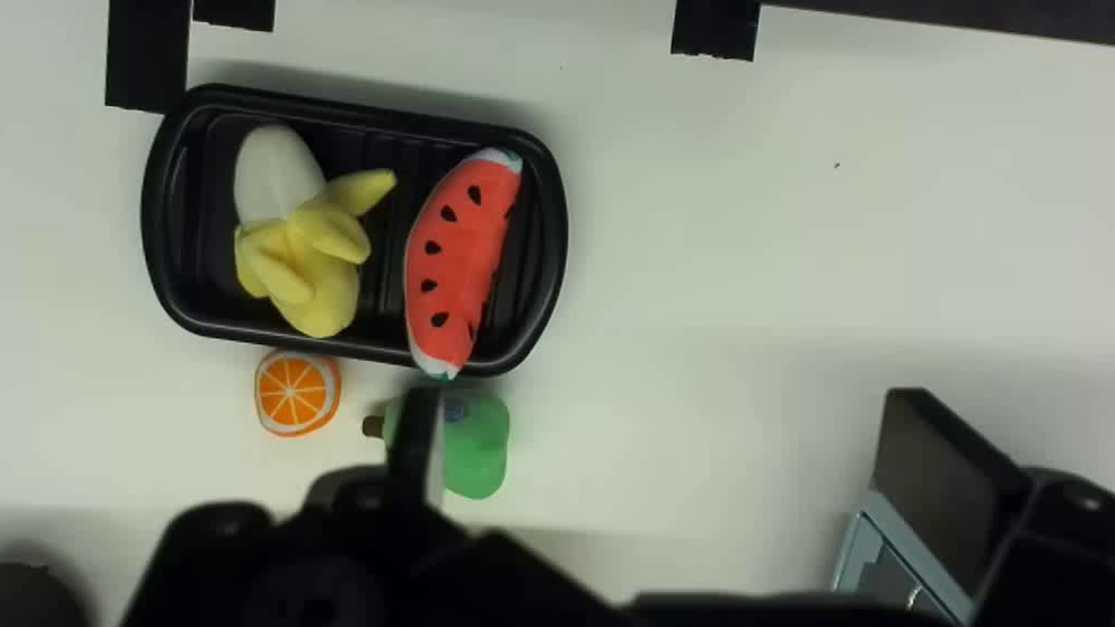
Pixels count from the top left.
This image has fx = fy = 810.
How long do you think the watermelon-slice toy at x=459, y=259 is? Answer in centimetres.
around 12.9 centimetres
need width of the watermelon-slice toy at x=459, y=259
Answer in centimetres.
around 5.4 centimetres
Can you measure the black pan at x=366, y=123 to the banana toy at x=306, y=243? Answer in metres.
around 0.079 metres
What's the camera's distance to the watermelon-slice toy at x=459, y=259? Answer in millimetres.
around 466 millimetres
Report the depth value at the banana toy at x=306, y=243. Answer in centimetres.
around 46.6 centimetres
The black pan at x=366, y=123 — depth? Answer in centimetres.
around 47.5 centimetres
